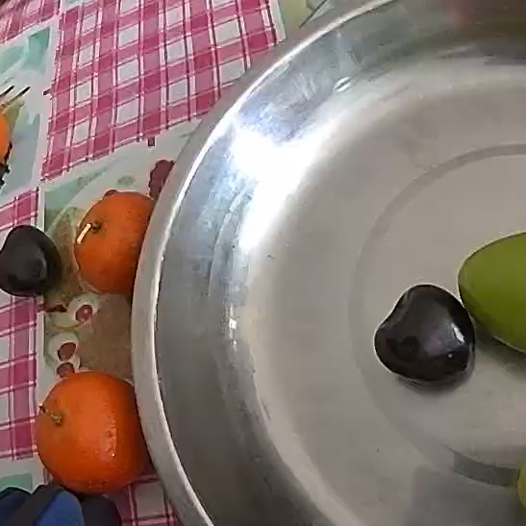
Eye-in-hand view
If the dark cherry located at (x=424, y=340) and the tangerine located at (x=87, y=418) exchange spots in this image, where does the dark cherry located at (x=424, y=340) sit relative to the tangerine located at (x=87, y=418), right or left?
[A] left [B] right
[A]
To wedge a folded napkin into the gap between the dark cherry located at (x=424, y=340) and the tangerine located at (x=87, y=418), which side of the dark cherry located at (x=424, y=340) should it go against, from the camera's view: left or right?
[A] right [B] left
[B]
